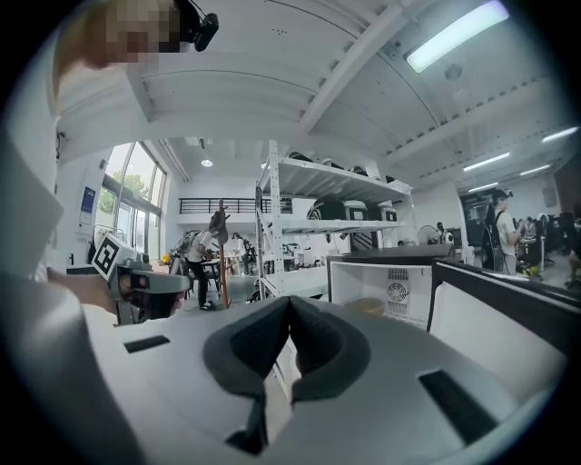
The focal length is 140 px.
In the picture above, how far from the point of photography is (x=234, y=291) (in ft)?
9.81

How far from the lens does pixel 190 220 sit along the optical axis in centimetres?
543.2

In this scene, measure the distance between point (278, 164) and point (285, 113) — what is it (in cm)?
117.3

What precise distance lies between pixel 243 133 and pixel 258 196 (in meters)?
0.85

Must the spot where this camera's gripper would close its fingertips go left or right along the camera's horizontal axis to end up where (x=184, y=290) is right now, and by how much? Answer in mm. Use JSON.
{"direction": "left", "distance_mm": 172}

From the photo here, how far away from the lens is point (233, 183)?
613.7 centimetres

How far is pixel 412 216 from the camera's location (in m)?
1.55

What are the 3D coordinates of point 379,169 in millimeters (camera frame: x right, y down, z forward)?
(1616, -1099, 2100)

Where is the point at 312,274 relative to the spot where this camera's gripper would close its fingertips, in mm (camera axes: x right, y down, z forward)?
(208, 345, 1078)

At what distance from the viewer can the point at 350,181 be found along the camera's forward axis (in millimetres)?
1157

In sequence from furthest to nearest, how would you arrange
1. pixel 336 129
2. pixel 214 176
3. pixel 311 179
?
1. pixel 214 176
2. pixel 336 129
3. pixel 311 179

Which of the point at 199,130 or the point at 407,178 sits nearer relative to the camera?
the point at 199,130

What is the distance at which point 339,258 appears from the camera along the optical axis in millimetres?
509

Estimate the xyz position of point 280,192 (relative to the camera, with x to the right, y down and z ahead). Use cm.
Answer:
(-9.8, -39.2, 140.9)

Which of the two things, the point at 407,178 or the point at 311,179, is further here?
the point at 407,178

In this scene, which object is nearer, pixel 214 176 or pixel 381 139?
pixel 381 139

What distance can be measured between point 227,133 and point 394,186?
2.06 meters

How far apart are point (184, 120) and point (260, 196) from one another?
1329mm

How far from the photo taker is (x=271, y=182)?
31.17 inches

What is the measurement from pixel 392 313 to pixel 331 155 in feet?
6.97

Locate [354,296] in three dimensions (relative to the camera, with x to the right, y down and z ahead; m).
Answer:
(0.298, 0.308, 0.568)

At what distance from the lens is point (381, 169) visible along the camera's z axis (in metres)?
2.13

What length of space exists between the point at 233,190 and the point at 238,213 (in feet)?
3.80

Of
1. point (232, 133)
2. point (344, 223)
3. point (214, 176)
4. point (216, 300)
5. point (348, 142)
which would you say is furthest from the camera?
point (214, 176)

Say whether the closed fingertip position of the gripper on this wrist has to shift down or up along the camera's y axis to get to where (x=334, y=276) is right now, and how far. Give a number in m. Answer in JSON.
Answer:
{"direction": "down", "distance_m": 0.139}

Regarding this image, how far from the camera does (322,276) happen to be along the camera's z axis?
107.0 cm

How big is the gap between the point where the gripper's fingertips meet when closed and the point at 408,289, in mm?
580
